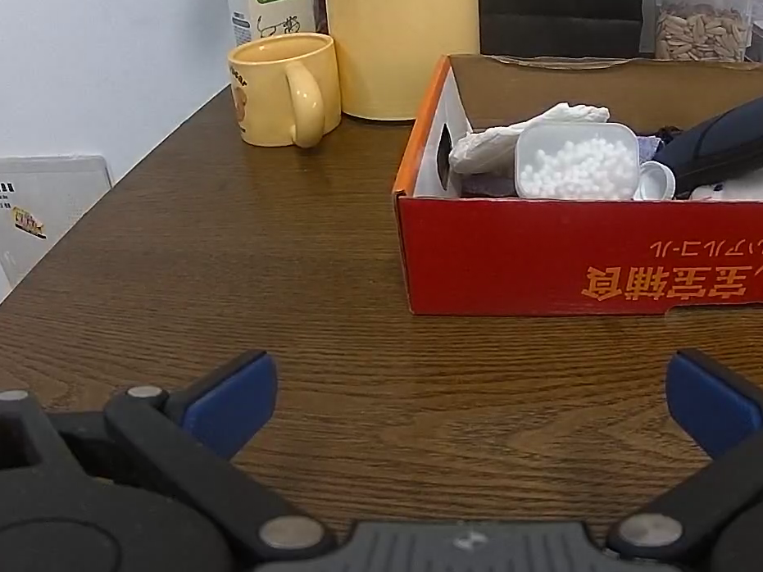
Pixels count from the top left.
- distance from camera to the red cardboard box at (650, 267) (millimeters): 284
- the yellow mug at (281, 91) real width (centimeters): 9
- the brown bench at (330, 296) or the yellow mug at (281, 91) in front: brown bench
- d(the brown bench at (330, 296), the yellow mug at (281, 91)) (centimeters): 22
